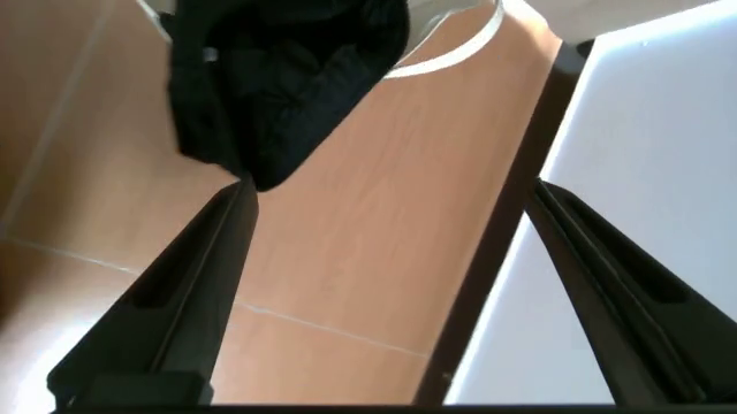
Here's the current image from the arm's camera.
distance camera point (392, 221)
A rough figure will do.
Approx. 83 centimetres
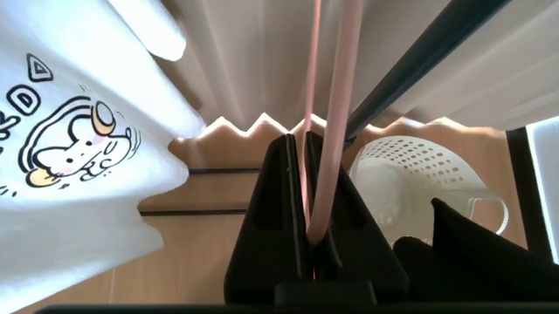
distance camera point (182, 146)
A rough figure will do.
Approx. 121 centimetres
